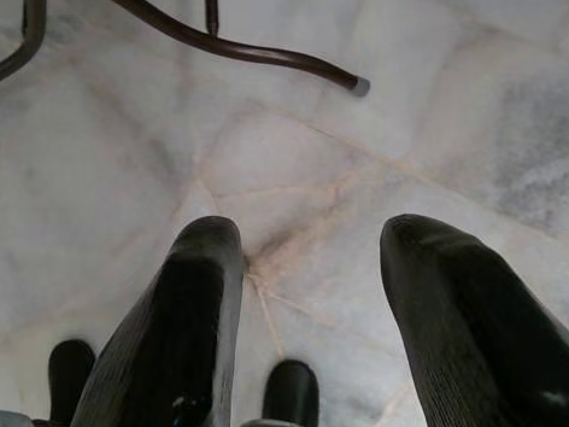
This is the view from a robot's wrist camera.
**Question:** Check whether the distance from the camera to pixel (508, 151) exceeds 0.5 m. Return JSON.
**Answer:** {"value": true}

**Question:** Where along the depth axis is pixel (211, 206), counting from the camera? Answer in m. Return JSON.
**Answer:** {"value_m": 0.710}

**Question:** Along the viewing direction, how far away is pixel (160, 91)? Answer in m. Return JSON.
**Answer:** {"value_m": 0.757}

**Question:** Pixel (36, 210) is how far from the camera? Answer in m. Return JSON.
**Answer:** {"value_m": 0.731}

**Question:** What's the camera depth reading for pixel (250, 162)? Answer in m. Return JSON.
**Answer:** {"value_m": 0.719}

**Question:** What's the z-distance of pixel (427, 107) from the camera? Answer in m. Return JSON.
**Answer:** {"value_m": 0.720}

